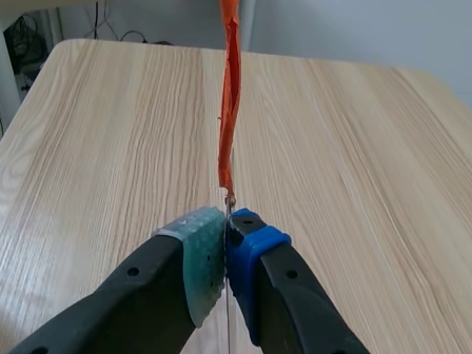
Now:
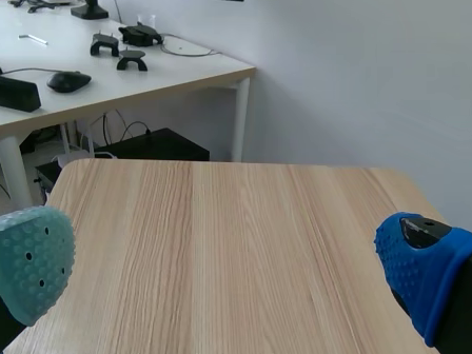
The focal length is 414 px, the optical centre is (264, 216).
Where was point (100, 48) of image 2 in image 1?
out of view
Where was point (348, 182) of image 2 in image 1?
[373, 77]
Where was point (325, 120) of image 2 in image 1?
[339, 28]
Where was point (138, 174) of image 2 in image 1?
[141, 56]
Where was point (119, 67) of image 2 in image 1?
out of view
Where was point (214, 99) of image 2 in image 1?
[217, 7]
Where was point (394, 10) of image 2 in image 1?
out of view
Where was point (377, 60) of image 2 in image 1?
out of view
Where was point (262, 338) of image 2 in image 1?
[291, 215]
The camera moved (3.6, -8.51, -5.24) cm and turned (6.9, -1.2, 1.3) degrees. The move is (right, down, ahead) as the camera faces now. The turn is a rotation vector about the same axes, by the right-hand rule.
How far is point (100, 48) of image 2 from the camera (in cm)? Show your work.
In image 1: out of view, so can't triangulate
Depth ≈ 116.1 cm
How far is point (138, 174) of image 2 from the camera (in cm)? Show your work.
In image 1: (141, 56)
Lens distortion: small
Corrected for the turn = (141, 56) rotated by (-6.9, 1.2, -1.3) degrees = (152, 114)
Parallax in y = 114 - 174 = -60 px
Pixels from centre = 114 - 216 = -102 px
Depth = (focal length · move down - pixels from centre · move ahead) / parallax = (414 · (-8.51) - (-102) · (-5.24)) / (-60) = (-3523.14 - 534.48) / (-60) = -4057.62 / (-60) = 67.6 cm
